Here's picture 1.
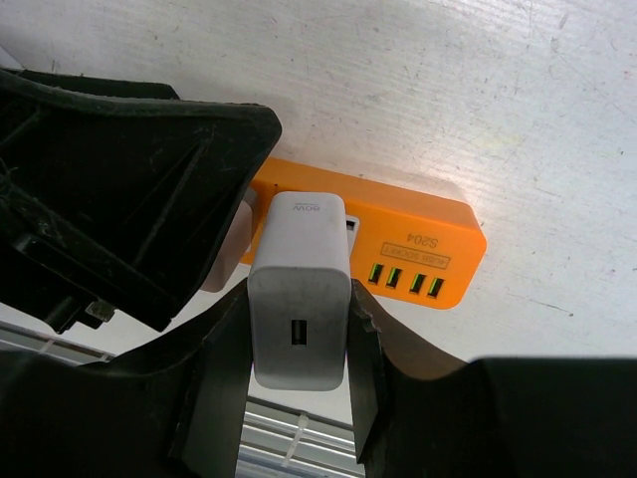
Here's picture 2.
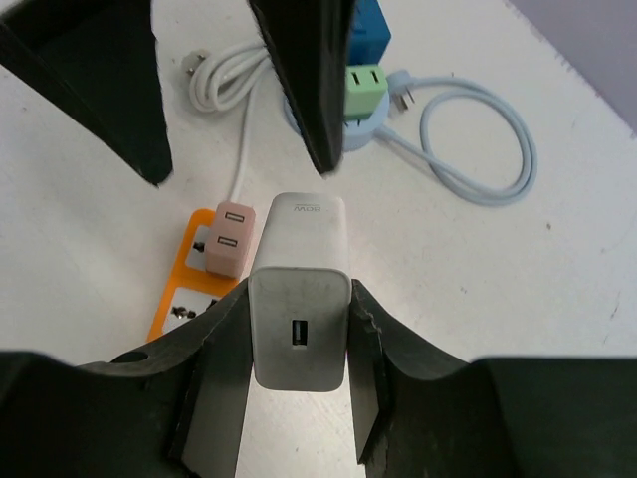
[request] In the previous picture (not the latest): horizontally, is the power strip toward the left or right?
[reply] right
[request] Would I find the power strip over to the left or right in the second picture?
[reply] left
